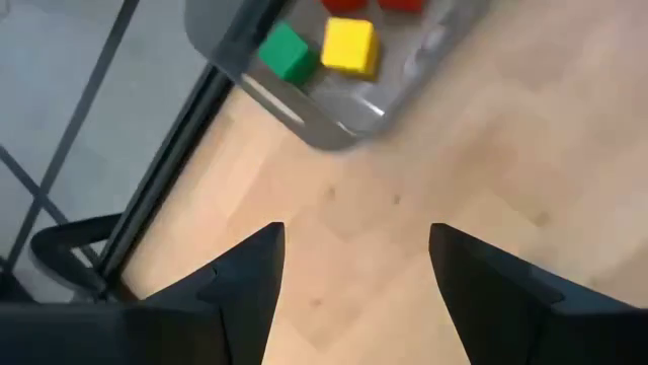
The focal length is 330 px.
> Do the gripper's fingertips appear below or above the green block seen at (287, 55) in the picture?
Below
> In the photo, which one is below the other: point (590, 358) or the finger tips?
Point (590, 358)
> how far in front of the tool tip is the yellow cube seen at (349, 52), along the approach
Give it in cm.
Around 13cm
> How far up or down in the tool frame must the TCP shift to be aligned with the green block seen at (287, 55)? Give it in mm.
63mm up
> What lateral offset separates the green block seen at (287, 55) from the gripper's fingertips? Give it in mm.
38mm to the left
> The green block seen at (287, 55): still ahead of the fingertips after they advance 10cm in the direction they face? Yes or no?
Yes
